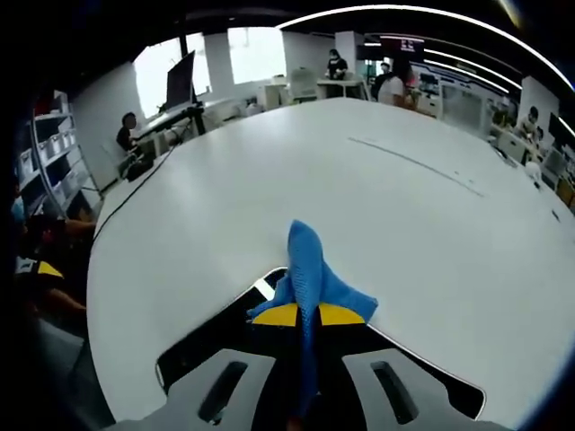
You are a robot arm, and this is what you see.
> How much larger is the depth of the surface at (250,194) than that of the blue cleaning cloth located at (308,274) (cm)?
13.0
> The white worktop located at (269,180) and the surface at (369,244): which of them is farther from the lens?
white worktop located at (269,180)
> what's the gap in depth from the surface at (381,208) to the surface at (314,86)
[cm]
278.4
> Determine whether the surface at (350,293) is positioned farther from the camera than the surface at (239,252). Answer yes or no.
No
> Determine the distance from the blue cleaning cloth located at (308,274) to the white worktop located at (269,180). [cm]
18.4
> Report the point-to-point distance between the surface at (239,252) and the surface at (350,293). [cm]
11.3
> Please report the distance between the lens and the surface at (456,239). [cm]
16.1
